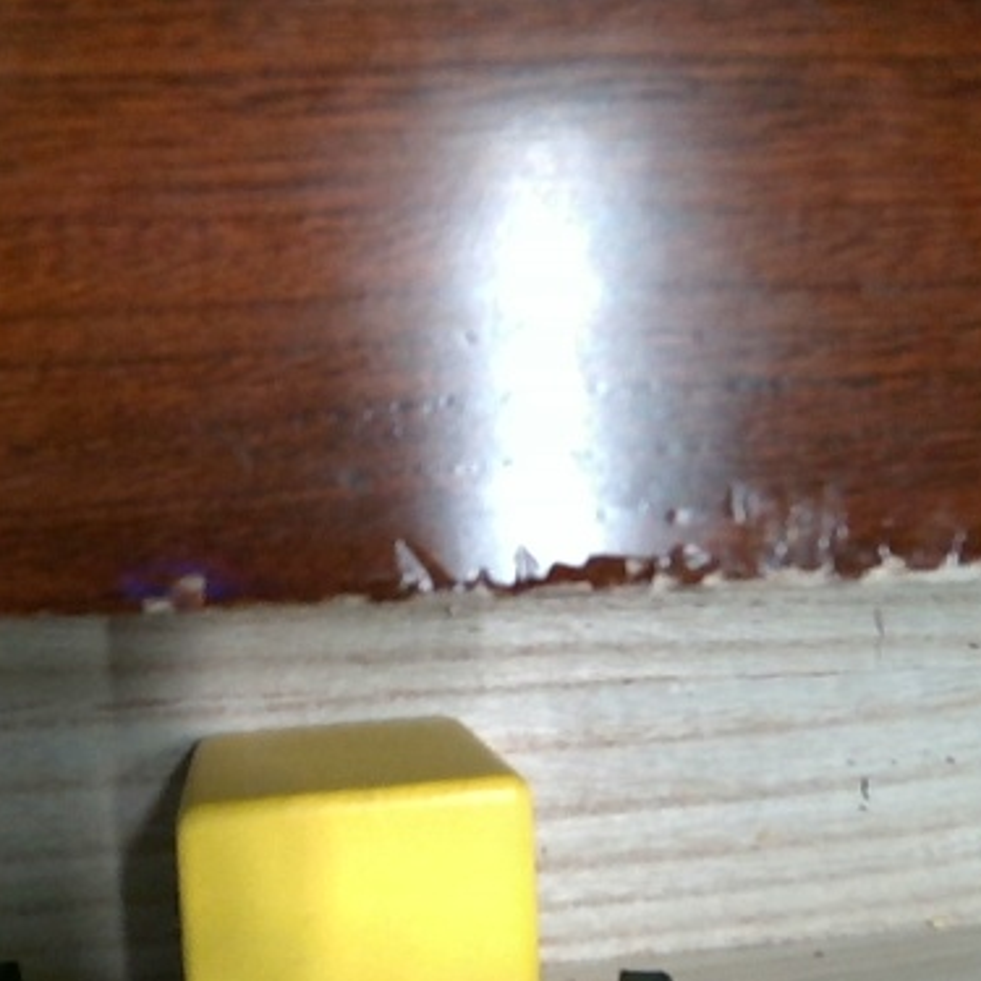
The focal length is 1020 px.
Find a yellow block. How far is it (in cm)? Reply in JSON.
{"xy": [359, 927], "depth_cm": 14.3}
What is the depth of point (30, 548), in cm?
9.4
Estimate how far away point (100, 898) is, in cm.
18.4
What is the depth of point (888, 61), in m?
0.101
